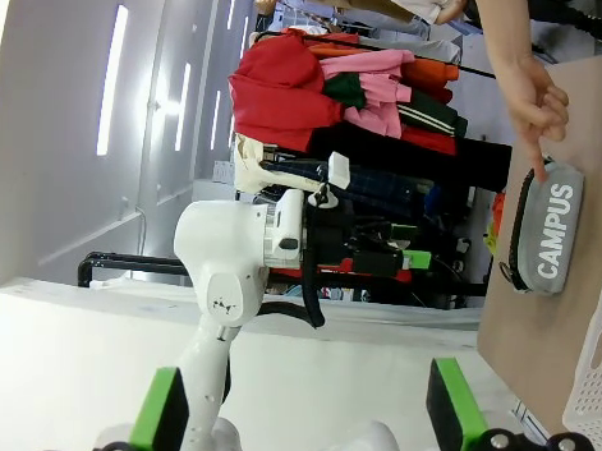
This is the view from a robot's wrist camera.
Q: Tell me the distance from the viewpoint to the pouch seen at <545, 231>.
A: Its depth is about 65.5 centimetres.
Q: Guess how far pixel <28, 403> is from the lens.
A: About 182.0 centimetres from the camera.
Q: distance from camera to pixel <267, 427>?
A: I'd estimate 188.3 centimetres.
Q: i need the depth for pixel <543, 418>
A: About 63.4 centimetres from the camera.
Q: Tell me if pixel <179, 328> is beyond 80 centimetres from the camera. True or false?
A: True
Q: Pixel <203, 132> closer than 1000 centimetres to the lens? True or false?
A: True
